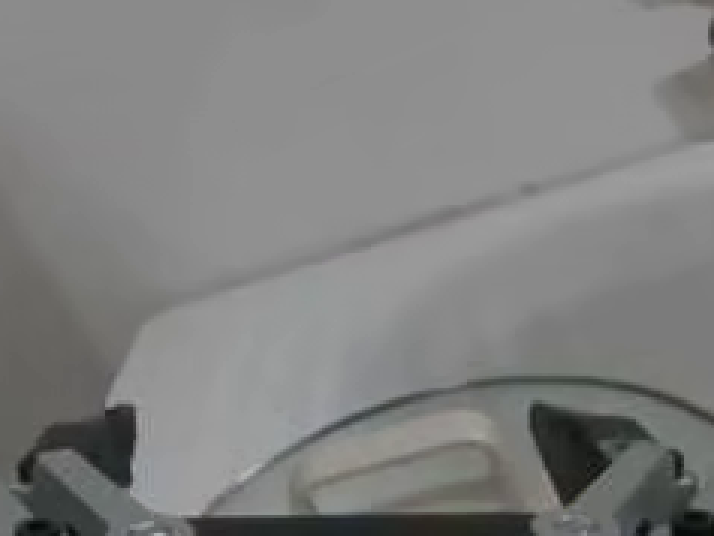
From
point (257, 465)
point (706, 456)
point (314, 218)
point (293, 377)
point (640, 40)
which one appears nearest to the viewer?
point (706, 456)

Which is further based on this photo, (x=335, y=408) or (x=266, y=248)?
(x=266, y=248)

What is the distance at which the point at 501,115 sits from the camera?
747 millimetres

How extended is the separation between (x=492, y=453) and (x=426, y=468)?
0.087 ft

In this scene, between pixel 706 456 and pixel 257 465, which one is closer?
pixel 706 456

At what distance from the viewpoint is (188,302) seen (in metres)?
0.79

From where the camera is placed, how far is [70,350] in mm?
821

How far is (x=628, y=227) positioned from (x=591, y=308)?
0.10 meters

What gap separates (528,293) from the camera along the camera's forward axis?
0.62 metres

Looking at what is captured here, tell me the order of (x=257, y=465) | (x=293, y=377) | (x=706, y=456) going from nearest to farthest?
(x=706, y=456), (x=257, y=465), (x=293, y=377)

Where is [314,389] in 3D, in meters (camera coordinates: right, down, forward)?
(-0.026, 0.071, 0.591)

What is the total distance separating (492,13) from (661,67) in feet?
0.43

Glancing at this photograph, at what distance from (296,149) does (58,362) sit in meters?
0.28

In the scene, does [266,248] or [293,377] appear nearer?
[293,377]

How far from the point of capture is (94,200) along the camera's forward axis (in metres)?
0.77

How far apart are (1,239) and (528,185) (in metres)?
0.42

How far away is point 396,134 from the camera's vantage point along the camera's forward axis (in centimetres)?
75.3

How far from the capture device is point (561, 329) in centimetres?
56.7

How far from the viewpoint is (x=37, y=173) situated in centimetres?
76.4

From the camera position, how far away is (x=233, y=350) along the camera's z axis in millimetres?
677

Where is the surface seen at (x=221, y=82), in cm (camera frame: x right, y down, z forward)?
(-10.4, -14.0, 73.7)

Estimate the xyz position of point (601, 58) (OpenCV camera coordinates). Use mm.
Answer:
(177, -154, 731)

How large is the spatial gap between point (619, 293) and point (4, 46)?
0.48 metres
